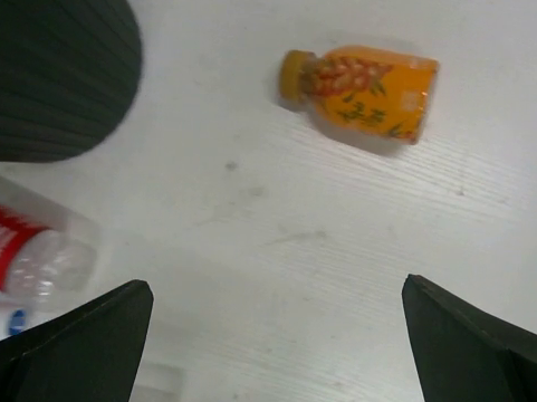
Prompt: Along the approach direction, how far must the gripper still advance to reach the orange bottle at (370,91)?
Response: 20.1 cm.

Prompt: I need the approach-axis distance from the fingertips to the white cap at (2,317).
Response: 9.5 cm.

Prompt: Is the white cap at (2,317) positioned to the left or right of the gripper in this frame?
Response: Left.

Prompt: Say whether the arm needs to shift left or right to align with the orange bottle at (370,91).
Response: Right.

